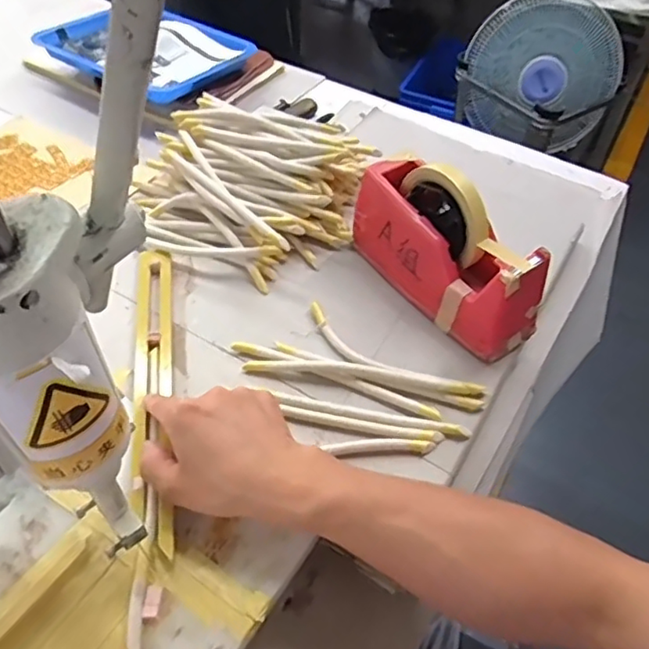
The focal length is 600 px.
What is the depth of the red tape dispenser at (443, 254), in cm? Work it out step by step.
Endpoints: (361, 177), (535, 331)
Physical span: about 21.5 cm
Span in pixels = sqrt((535 - 361)^2 + (331 - 177)^2) = 232 px
Distance from the camera = focal length * physical span / span in pixels = 600 * 21.5 / 232 = 55.6 cm
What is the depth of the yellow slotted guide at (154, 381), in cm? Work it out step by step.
Endpoints: (156, 251), (158, 549)
Physical span: about 25.1 cm
Span in pixels = sqrt((158 - 156)^2 + (549 - 251)^2) = 298 px
Distance from the camera = focal length * physical span / span in pixels = 600 * 25.1 / 298 = 50.5 cm
